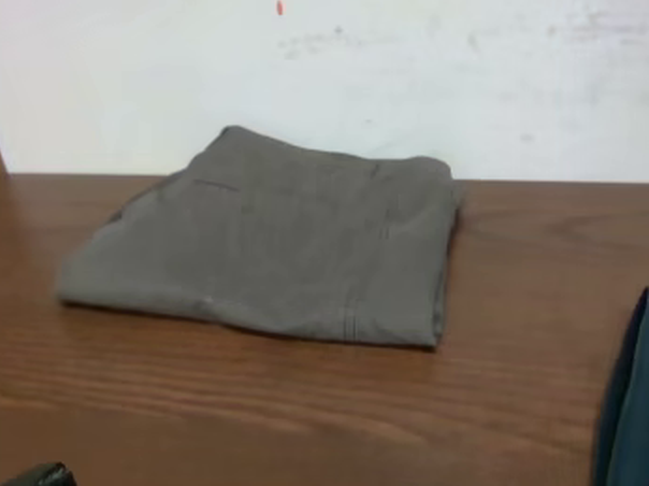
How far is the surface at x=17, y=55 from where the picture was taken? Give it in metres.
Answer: About 0.655 metres
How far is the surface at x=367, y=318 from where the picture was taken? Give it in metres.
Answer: About 0.381 metres
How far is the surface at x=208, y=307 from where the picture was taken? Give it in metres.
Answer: About 0.409 metres
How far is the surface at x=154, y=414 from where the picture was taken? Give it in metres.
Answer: About 0.354 metres
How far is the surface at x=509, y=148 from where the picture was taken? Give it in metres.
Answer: About 0.578 metres
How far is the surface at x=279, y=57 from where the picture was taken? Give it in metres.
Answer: About 0.591 metres
